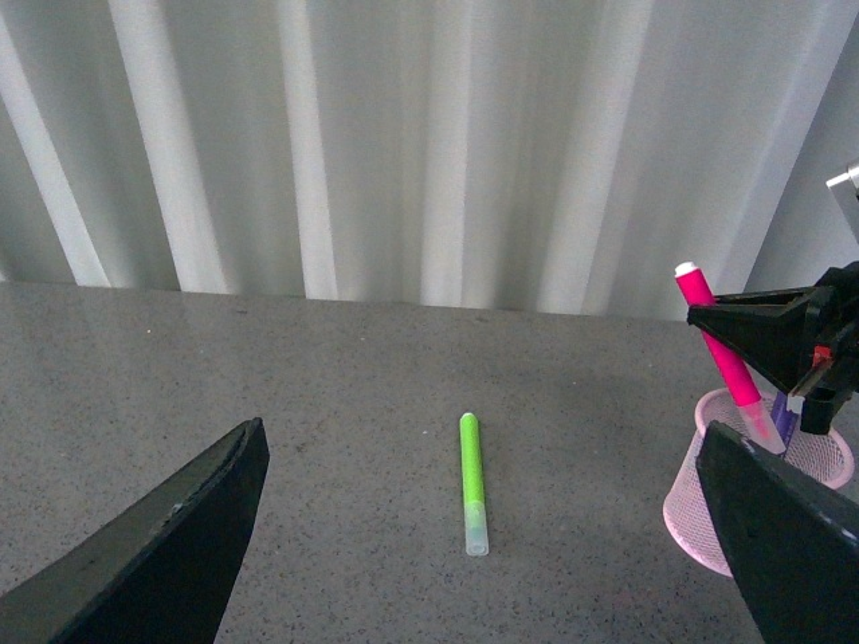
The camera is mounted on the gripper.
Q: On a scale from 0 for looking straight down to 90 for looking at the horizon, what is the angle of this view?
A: 59°.
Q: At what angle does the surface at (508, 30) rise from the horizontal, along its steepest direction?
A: 89°.
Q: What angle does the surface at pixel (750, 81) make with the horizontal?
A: 86°.
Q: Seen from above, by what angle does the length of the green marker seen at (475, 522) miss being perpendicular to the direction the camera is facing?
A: 89°.
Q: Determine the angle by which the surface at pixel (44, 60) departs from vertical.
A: 2°.
